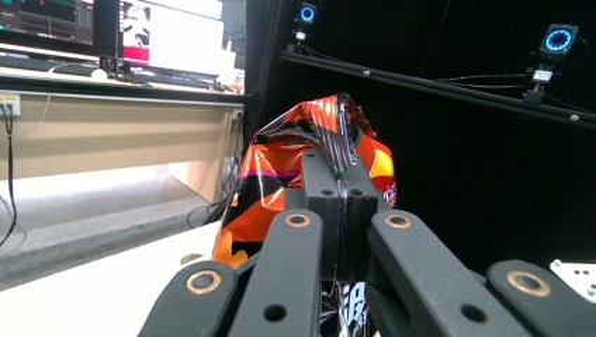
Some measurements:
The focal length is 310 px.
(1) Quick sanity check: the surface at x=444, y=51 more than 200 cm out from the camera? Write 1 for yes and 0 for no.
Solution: 0
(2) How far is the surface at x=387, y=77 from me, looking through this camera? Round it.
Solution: Roughly 118 cm.
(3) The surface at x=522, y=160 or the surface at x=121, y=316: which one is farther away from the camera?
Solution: I'd go with the surface at x=522, y=160.
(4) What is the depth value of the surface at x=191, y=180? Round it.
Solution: 224 cm.
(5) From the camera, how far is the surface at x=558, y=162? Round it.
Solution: Estimated at 96 cm.
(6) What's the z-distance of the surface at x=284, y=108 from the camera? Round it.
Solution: The surface at x=284, y=108 sits about 158 cm away.
